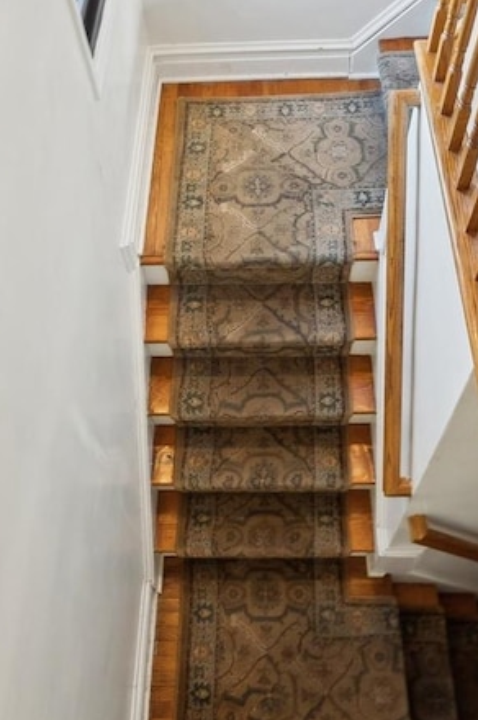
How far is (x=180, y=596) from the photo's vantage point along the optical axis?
3.00 metres

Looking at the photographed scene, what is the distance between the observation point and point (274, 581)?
3.00 m

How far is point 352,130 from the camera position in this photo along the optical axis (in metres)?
3.23

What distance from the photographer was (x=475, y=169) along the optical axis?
1.53 m

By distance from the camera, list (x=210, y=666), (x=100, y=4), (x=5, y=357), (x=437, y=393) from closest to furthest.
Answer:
(x=5, y=357)
(x=437, y=393)
(x=100, y=4)
(x=210, y=666)

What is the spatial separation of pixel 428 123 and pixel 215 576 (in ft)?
6.45

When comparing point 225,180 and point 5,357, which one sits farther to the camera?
point 225,180

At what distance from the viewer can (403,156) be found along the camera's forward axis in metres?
2.30

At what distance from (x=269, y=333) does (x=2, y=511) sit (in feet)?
5.22

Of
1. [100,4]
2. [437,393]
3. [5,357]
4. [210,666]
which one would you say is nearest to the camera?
[5,357]

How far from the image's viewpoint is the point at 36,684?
1596 mm

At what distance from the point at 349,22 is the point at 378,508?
214 centimetres

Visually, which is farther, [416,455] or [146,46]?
[146,46]

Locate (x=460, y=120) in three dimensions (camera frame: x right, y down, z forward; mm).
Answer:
(479, -521, 1531)

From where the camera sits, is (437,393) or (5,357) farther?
(437,393)

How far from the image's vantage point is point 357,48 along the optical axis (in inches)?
129

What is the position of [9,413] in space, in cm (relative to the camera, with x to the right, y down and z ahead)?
(-42, 9, 138)

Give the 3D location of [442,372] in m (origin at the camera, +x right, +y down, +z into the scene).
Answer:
(0.50, 0.02, 1.84)

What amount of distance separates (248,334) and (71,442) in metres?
1.12

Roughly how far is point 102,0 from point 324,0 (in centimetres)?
123

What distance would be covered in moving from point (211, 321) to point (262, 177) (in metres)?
0.70

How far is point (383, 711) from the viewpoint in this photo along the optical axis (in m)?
2.85

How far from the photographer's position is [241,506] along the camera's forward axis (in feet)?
9.86
